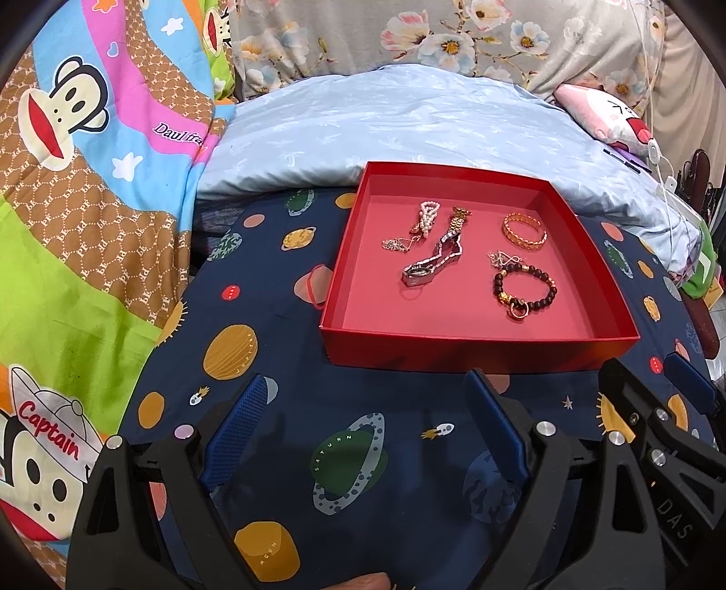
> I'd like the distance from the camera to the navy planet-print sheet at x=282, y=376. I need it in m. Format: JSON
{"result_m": 0.194}
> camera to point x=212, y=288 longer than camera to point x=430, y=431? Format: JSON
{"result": true}
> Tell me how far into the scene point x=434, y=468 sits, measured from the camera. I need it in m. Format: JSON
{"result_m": 0.147}
